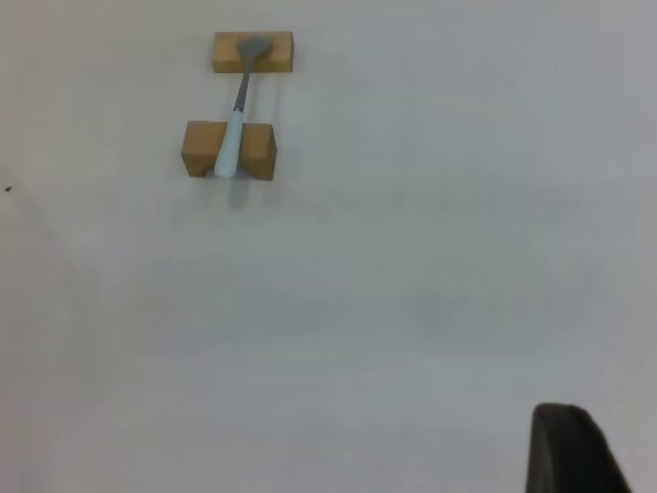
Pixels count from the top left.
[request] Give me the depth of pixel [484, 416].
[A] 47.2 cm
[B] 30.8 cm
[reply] [A]
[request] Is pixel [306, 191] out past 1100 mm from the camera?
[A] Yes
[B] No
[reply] [B]
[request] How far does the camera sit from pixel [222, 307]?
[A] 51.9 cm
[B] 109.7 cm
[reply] [A]
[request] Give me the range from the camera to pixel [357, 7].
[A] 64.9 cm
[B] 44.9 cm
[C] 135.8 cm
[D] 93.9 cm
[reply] [A]
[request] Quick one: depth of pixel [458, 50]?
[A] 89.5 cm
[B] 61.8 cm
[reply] [B]
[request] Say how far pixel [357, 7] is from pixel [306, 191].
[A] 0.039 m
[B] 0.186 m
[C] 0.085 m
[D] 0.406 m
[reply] [B]
